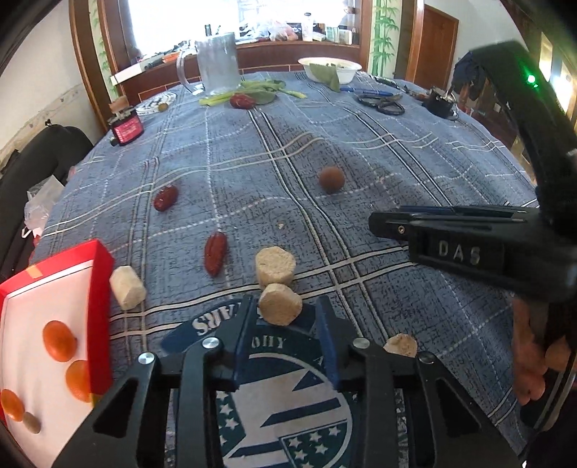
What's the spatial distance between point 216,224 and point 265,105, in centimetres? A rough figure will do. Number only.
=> 26
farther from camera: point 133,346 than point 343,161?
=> No.
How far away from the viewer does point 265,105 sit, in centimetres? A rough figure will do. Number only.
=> 32
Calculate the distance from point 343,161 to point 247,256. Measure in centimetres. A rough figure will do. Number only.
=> 13
